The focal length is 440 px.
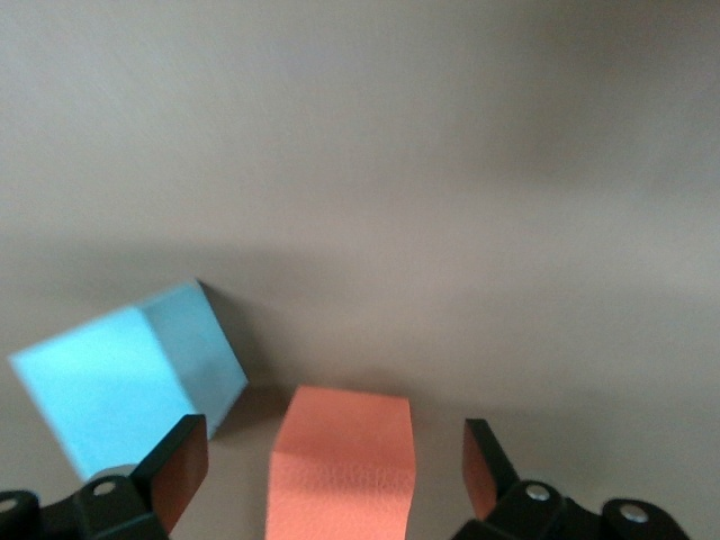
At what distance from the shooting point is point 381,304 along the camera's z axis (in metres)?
0.222

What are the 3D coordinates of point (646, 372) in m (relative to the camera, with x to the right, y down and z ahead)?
(0.147, 0.051, 0.224)

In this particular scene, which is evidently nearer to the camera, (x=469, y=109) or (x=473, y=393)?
(x=469, y=109)

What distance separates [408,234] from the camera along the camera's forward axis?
0.215m

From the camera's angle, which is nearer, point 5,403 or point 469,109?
point 469,109

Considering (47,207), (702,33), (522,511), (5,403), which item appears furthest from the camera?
(5,403)

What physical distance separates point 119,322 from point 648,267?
24.1 cm

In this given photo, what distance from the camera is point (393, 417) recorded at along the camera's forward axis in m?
0.209

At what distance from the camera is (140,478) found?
11.3 centimetres

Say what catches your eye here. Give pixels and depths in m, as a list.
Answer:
- orange block (343, 461): 0.171 m

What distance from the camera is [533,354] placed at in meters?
0.224

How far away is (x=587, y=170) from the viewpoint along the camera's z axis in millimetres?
206

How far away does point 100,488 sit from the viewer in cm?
10.3

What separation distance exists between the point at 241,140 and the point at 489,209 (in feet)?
0.408

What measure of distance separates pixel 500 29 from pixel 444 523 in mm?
257

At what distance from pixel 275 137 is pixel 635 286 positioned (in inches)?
7.54

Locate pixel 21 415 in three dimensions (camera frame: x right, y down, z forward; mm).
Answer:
(-191, 79, 241)

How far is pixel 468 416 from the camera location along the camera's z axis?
0.761 feet
